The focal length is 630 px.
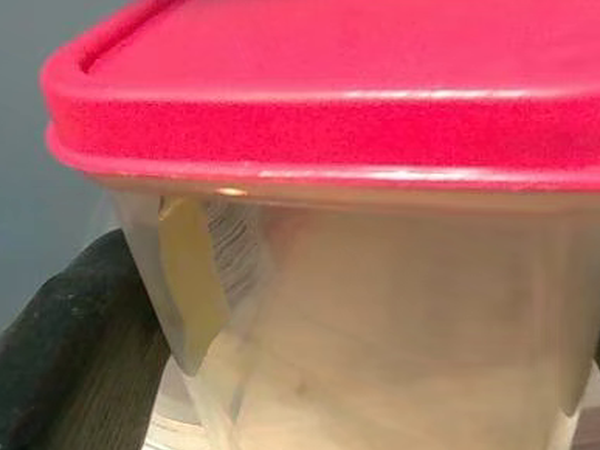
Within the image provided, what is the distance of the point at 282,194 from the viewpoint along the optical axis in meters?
0.06

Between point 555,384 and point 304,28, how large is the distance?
0.06 metres

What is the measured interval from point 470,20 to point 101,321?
0.06 metres

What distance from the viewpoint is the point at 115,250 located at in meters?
0.08

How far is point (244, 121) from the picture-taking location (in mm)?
61

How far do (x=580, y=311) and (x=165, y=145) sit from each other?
0.05m

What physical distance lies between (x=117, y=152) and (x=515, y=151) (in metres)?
0.04

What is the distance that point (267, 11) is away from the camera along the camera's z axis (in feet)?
0.28

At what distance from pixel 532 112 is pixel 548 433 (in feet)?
0.19

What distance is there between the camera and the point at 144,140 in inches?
2.56

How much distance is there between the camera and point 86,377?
6.8 cm

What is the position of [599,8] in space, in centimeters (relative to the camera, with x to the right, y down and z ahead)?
(3.6, -2.6, 7.2)

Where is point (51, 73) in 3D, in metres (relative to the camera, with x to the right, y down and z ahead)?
(-0.027, -0.016, 0.069)

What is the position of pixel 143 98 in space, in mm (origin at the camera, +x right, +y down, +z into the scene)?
(-16, -13, 63)

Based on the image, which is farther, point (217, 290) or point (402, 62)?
point (217, 290)

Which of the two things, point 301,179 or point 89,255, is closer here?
point 301,179

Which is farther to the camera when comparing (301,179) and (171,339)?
(171,339)

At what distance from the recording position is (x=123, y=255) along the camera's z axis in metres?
0.08

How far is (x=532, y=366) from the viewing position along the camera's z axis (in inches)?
3.20

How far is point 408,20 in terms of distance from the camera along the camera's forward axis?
7.5cm
